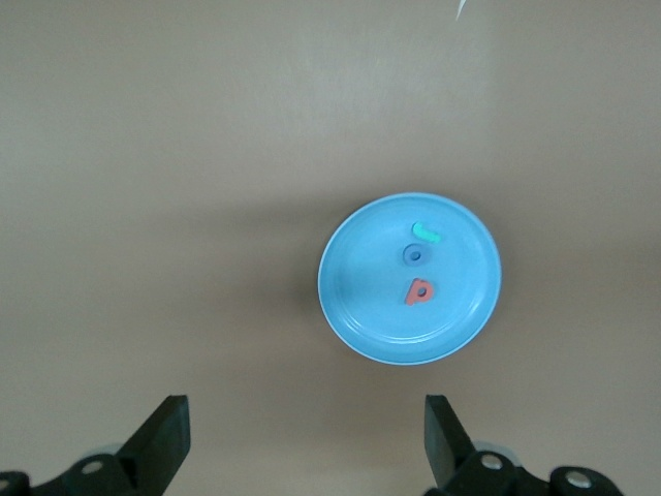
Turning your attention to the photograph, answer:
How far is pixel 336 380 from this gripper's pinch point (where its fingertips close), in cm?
34.2

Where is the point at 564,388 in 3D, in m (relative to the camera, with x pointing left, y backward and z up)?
(-0.286, -0.492, -0.168)

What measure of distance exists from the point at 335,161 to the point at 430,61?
0.136 m

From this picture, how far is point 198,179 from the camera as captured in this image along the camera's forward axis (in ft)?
1.405

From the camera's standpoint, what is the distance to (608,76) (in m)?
0.398

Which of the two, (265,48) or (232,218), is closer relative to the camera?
(265,48)

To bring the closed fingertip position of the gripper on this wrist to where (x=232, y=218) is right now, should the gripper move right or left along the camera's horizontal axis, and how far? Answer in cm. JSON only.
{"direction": "left", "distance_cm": 10.0}

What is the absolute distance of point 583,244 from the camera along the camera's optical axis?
17.51 inches

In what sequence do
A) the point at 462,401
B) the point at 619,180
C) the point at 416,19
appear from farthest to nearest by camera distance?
the point at 462,401 → the point at 619,180 → the point at 416,19

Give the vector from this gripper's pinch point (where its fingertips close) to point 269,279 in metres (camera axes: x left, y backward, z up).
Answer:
(0.064, -0.294, 0.031)

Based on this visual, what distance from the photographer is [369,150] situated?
419 mm

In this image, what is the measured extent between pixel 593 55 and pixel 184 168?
0.431m

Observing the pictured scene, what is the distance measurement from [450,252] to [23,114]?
0.475m

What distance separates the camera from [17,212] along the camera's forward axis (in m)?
0.440

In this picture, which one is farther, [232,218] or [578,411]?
[578,411]

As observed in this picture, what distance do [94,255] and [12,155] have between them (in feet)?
0.431

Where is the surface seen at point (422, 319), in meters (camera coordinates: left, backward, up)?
(-0.103, -0.462, -0.078)

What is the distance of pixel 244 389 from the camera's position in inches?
19.56

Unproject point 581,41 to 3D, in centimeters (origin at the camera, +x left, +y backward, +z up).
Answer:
(-24.4, -38.9, 20.7)

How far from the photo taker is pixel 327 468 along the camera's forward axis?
52.8 centimetres

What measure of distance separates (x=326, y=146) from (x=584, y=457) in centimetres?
51.5

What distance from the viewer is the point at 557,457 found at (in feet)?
1.702

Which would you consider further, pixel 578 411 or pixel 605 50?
pixel 578 411

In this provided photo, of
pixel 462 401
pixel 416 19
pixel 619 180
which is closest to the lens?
pixel 416 19

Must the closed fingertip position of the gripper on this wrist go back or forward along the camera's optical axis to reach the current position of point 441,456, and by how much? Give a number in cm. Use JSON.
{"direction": "back", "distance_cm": 3.8}

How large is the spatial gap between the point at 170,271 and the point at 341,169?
0.225m

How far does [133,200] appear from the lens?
435mm
